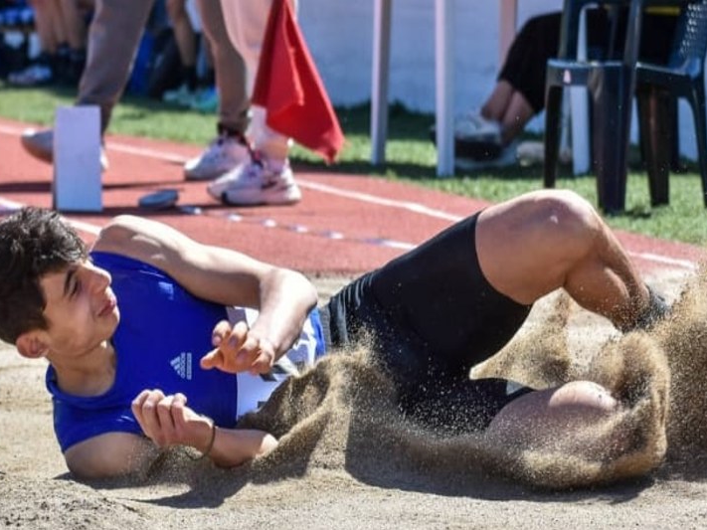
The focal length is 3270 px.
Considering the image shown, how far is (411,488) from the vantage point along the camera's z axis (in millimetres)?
6723

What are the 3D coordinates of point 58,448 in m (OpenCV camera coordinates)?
(-0.72, 0.45, 7.99)

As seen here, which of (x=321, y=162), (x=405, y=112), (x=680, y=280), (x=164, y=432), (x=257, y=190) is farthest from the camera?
(x=405, y=112)

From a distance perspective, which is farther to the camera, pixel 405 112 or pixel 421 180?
pixel 405 112

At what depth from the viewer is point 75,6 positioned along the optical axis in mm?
32020

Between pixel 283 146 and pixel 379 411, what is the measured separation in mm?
8020

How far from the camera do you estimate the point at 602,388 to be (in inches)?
271

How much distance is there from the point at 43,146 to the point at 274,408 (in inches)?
369

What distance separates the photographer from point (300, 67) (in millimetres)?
14780

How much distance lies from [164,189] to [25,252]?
10.4 metres

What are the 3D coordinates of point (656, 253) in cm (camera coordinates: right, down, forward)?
(119, -5, 1281)

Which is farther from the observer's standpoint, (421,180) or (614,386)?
(421,180)

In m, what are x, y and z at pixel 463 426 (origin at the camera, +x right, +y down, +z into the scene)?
(0.24, 0.35, 7.01)

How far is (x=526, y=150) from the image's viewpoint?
18.8m

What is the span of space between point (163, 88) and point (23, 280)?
22.8m

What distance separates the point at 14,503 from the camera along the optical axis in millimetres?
5935

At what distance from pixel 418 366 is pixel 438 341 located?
0.24 ft

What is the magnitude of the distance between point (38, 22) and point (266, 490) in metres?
27.0

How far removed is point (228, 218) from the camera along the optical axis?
1472cm

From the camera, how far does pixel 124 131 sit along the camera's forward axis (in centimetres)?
2360

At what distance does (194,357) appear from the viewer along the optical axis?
705cm

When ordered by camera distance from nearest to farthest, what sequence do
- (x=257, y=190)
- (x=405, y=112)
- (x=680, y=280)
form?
1. (x=680, y=280)
2. (x=257, y=190)
3. (x=405, y=112)

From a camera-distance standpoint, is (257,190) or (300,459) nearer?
(300,459)
